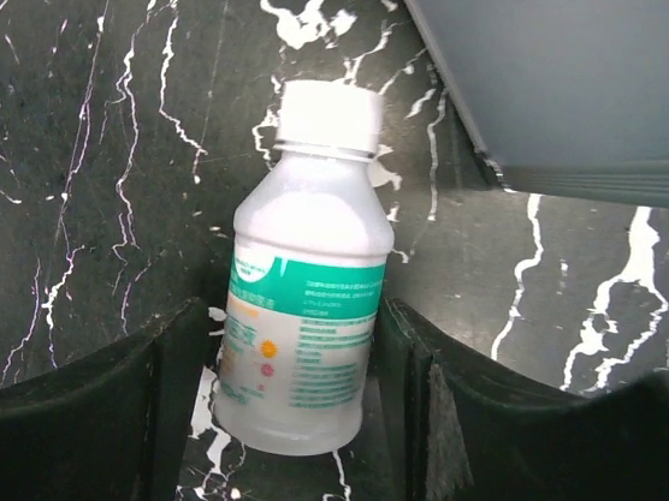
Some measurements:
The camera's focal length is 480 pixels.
Question: I want the one farther from the camera, the point at (416, 226) or the point at (337, 102).
Answer: Between the point at (416, 226) and the point at (337, 102), the more distant from the lens is the point at (416, 226).

Question: Find out if the point at (338, 316) is farther than 6in from the camera
Reply YES or NO.
Answer: NO

Question: Please report the distance between the lens and the point at (69, 232).
Answer: Measured from the camera, the point at (69, 232) is 6.4in away.

Question: Relative to the point at (626, 170), how far back does the point at (351, 453) sit?
Answer: The extra depth of the point at (351, 453) over the point at (626, 170) is 3.5in.

Question: Camera-to-point at (511, 237) range?
Answer: From the lens, the point at (511, 237) is about 6.3in away.

Question: In three-dimensional space, how far apart are the point at (511, 237) and the point at (351, 453)?
Answer: Straight-line distance, the point at (511, 237) to the point at (351, 453): 3.8in.

Question: In three-dimensional space, how far apart are the point at (338, 316) and the point at (626, 170)?
Answer: The distance separating the point at (338, 316) and the point at (626, 170) is roughly 2.7in.

